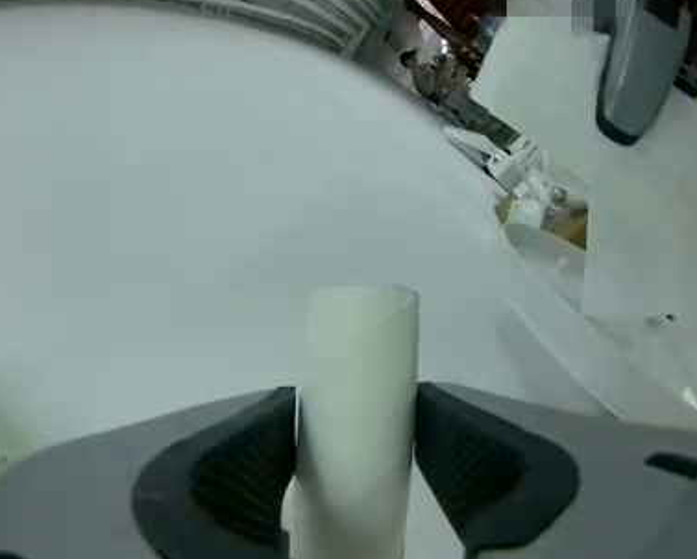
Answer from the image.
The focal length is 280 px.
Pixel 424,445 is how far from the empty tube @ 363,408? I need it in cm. I get 2.7 centimetres.
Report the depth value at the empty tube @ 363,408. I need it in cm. Maybe 8.7 centimetres.
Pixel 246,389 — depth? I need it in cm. Looks like 21.2 centimetres.
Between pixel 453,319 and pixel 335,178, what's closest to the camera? That's pixel 453,319.
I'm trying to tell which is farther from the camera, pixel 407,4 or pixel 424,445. It's pixel 407,4.
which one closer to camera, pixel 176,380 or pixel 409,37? pixel 176,380
